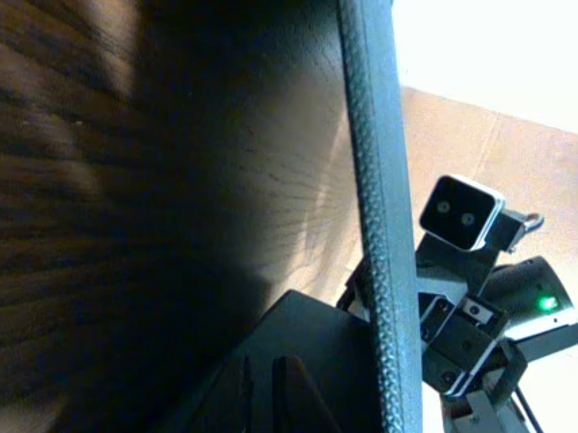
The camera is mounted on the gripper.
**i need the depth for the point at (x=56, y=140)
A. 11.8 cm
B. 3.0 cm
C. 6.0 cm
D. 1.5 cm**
C

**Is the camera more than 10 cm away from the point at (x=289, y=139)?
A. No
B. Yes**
B

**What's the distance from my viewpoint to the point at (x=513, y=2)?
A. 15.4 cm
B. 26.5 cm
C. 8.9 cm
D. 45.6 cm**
D

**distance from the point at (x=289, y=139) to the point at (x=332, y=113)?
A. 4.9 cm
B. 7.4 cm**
B

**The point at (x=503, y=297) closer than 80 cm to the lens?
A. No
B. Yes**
B

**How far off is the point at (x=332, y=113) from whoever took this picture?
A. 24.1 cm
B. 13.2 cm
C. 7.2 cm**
A

